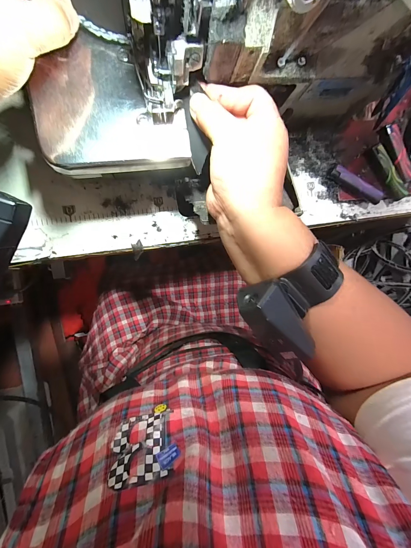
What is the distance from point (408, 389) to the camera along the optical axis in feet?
0.608

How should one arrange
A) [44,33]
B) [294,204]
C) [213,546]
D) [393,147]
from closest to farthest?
[213,546]
[44,33]
[294,204]
[393,147]

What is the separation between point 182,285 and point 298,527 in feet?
1.477

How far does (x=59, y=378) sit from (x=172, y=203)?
92.7cm

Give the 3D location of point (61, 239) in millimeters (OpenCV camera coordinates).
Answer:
(-165, -39, 276)

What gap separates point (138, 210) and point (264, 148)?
0.543 ft

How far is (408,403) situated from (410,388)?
0.044 ft

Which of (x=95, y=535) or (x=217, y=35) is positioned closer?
(x=95, y=535)

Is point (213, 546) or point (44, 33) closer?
point (213, 546)

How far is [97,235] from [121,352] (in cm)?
24.0

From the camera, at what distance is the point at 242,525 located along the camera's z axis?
134mm

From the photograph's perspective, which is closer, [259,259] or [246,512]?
[246,512]

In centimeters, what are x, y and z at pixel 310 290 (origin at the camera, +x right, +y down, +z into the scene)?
(8.2, 1.3, 18.9)

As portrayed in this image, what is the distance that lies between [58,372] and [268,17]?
109.5 centimetres

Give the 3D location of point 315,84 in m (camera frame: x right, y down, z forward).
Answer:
(0.104, -0.179, 0.230)

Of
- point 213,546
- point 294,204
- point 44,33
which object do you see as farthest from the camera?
point 294,204

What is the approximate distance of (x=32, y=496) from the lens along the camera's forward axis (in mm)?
151

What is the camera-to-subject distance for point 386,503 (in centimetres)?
13.3

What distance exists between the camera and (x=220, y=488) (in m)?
0.149

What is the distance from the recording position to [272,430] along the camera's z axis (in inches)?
6.37

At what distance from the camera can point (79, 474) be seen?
15.1cm

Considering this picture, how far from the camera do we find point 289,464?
0.144 m

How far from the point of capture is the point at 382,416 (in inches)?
7.11
